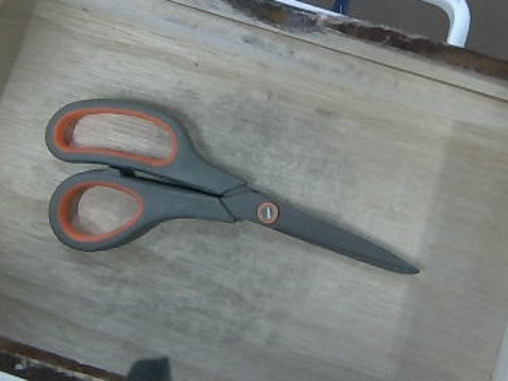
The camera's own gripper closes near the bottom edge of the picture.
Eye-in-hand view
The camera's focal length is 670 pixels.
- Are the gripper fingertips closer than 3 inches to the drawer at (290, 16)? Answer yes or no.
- No.
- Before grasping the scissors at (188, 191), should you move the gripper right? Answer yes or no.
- No.
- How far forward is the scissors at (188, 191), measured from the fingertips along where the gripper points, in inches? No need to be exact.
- 7 inches.
